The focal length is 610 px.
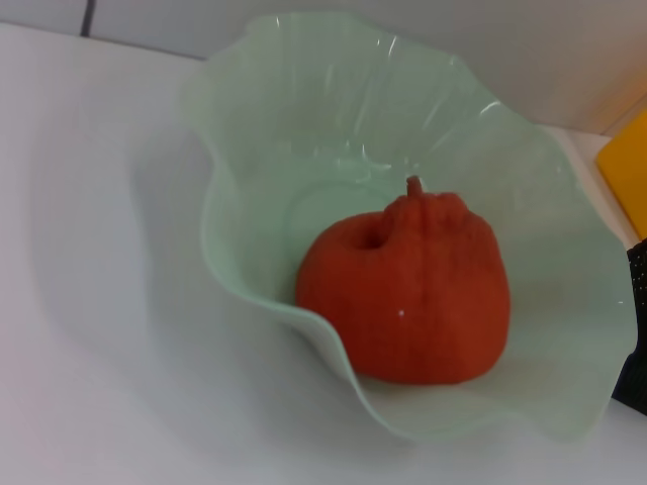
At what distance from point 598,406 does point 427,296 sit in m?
0.075

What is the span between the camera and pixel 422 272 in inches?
8.94

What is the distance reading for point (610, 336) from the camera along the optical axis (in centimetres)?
27.4

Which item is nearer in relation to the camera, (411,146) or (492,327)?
(492,327)

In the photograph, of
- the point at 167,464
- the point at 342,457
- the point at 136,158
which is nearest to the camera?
the point at 167,464

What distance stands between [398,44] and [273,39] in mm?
80

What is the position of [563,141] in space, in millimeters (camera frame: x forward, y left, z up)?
(470, -187, 78)

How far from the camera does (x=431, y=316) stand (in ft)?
0.737

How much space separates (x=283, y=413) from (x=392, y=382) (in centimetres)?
4.4

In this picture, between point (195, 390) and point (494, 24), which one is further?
point (494, 24)

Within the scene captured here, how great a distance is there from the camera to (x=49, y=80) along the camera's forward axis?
280mm

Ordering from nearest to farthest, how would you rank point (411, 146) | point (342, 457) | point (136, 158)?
point (342, 457) → point (136, 158) → point (411, 146)

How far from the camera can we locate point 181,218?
0.881 feet

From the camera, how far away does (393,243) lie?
0.232 metres

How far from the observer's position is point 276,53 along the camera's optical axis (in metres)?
0.288

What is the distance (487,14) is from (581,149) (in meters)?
0.174

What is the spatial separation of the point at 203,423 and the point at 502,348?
0.120 meters

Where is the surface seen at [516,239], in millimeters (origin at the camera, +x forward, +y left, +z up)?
(337, -109, 3)

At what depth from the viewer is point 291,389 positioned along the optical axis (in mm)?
244

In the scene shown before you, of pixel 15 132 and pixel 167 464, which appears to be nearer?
pixel 167 464

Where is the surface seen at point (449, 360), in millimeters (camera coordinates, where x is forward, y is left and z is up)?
(228, -49, -42)

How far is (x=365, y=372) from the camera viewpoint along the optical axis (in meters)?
0.239

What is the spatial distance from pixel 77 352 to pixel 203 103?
105 millimetres
